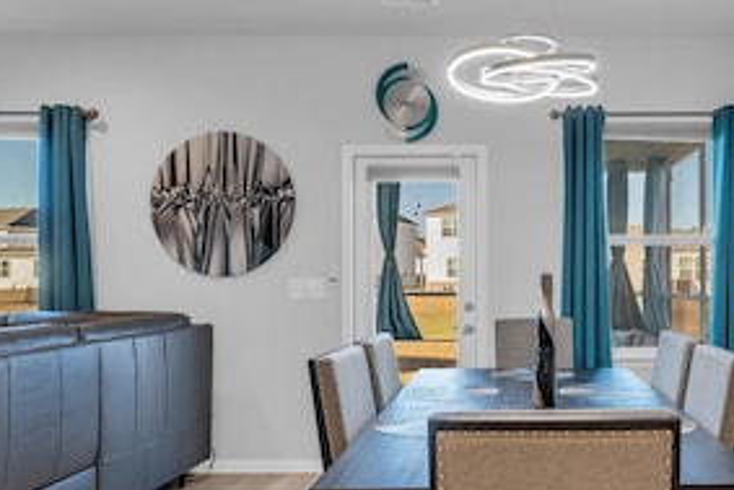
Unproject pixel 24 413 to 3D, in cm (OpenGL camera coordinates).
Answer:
(-121, -63, -309)

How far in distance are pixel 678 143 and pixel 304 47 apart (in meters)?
2.33

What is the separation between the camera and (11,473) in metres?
3.01

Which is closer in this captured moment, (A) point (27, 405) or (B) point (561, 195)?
(A) point (27, 405)

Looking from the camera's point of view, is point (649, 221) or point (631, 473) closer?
point (631, 473)

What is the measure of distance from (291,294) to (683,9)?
2750 mm

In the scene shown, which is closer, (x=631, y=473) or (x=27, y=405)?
(x=631, y=473)

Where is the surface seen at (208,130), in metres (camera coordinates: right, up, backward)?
(-0.88, 0.66, -4.83)

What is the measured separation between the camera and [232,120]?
4812 mm

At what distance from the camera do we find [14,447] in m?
3.02

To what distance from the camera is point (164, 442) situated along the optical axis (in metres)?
4.17

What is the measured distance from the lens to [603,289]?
4.22 m

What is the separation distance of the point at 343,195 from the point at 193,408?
4.80 ft

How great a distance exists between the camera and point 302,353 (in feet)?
15.3

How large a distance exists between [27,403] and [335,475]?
5.93 ft

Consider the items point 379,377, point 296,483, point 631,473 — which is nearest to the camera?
point 631,473

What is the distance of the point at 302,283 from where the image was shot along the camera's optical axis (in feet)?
15.4

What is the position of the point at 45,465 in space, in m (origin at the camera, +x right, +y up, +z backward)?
(-1.19, -0.86, -3.21)

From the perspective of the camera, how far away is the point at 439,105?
180 inches

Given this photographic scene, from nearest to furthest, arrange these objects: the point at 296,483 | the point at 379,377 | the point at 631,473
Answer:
the point at 631,473 → the point at 379,377 → the point at 296,483

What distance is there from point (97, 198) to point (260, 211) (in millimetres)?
973

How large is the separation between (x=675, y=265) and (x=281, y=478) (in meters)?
2.66

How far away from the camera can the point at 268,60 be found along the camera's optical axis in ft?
15.7
